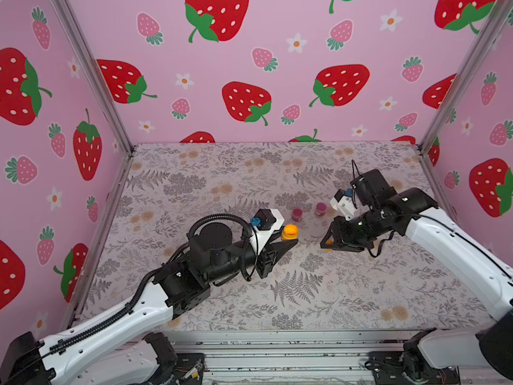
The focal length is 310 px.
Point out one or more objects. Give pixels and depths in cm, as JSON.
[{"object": "aluminium base rail frame", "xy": [326, 373], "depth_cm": 75.5}]
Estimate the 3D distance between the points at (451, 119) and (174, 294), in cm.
109.0
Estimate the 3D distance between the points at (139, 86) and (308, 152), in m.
0.661
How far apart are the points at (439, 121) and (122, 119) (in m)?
1.176
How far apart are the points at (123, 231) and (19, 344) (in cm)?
59.4
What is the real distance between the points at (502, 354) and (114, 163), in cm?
124.0
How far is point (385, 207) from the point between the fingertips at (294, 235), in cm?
19.7
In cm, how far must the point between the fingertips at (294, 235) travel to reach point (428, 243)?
25.6
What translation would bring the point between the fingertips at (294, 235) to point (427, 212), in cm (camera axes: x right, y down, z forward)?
21.6, -6.4, -12.9
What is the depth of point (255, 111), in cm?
114.7
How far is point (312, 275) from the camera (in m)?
0.905
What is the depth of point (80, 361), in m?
0.429
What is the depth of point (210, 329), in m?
0.818
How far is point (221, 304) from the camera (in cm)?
85.6
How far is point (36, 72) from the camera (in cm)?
76.9
